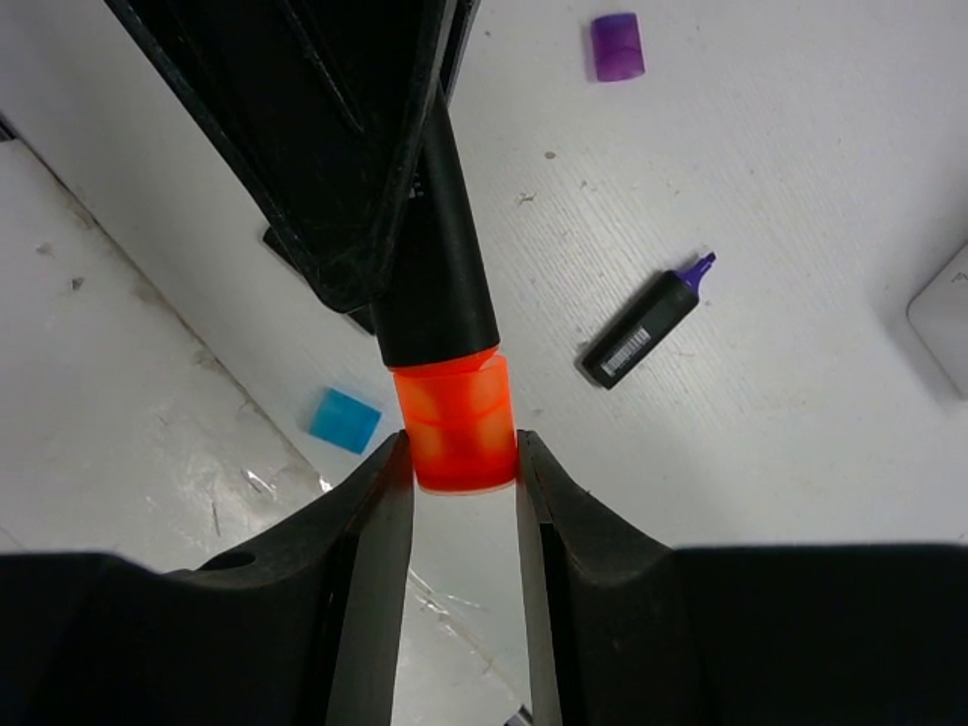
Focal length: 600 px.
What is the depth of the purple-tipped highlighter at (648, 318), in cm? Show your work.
Physical size ≈ 10.1 cm
Edge pixels: (590, 377), (713, 254)
Apparent size = √((713 − 590)² + (377 − 254)²) = 174 px
Depth = focal length × physical size ÷ apparent size = 600 × 10.1 ÷ 174 = 34.8 cm
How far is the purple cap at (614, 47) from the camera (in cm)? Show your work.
Physical size ≈ 2.5 cm
Edge pixels: (594, 51), (640, 43)
Apparent size = √((640 − 594)² + (51 − 43)²) = 47 px
Depth = focal length × physical size ÷ apparent size = 600 × 2.5 ÷ 47 = 31.9 cm
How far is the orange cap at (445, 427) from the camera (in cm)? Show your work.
Physical size ≈ 2.5 cm
Edge pixels: (408, 435), (512, 415)
Apparent size = √((512 − 408)² + (435 − 415)²) = 106 px
Depth = focal length × physical size ÷ apparent size = 600 × 2.5 ÷ 106 = 14.2 cm
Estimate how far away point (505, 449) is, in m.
0.141
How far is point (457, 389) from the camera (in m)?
0.133
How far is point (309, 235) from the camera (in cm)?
11.9
